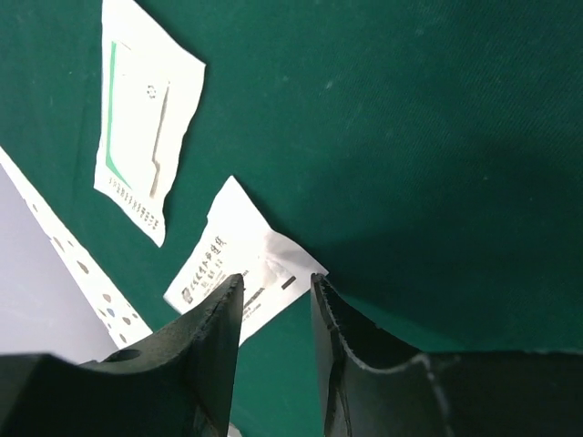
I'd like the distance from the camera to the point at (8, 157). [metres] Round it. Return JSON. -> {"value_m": 0.32}
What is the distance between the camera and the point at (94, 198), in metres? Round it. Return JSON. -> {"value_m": 0.25}
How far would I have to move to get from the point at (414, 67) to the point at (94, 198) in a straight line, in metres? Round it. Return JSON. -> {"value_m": 0.24}
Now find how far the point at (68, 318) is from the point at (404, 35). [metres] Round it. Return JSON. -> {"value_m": 0.49}
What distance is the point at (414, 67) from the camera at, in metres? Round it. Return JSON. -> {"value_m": 0.09}
